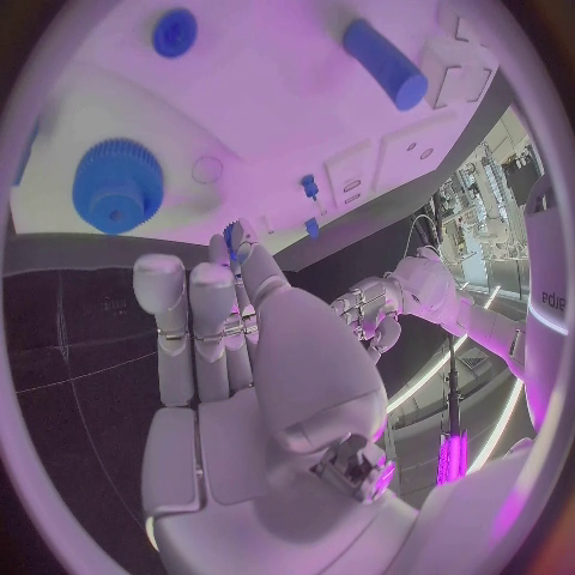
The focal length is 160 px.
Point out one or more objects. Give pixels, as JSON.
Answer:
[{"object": "small peg", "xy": [234, 243]}]

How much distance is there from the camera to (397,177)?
20.6 cm

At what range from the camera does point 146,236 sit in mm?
132

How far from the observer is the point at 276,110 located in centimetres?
7.8

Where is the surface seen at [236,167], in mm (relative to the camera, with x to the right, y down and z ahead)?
(-36, -76, 112)

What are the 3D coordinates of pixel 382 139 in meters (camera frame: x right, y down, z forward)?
(0.105, -0.123, 0.122)

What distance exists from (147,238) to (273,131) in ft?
0.500

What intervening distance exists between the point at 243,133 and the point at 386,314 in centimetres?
28.0

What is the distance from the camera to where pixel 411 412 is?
216.8 centimetres

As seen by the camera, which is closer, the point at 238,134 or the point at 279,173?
the point at 238,134

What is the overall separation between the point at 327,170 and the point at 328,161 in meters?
0.015

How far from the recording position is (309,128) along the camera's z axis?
3.87 inches

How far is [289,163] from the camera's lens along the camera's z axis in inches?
5.10

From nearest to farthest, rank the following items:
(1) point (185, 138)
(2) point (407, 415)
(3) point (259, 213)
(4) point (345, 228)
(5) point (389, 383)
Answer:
(1) point (185, 138)
(3) point (259, 213)
(4) point (345, 228)
(5) point (389, 383)
(2) point (407, 415)

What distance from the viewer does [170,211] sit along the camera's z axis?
12.1 cm

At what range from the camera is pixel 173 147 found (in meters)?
0.072

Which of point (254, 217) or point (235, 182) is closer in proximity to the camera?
point (235, 182)

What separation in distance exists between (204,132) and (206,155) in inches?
0.66
